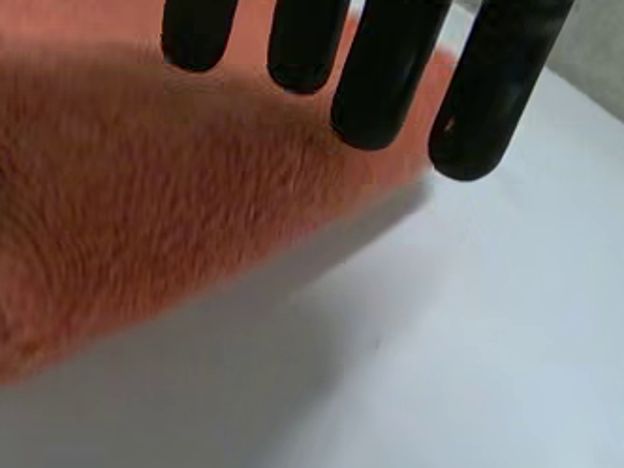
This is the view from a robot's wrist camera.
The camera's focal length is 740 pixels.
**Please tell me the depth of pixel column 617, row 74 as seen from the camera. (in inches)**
25.3

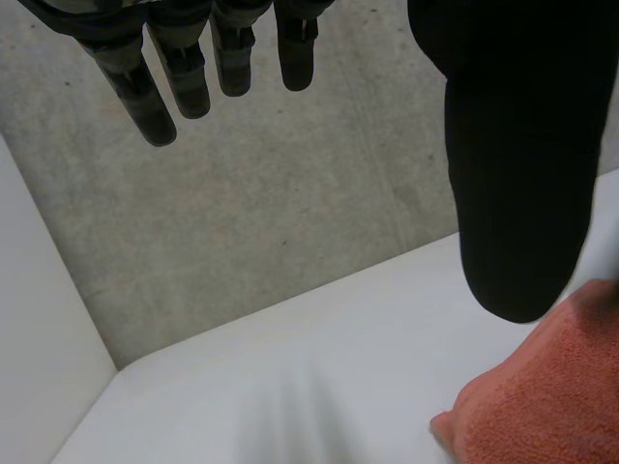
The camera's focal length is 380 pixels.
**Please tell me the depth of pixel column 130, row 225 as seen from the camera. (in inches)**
25.5

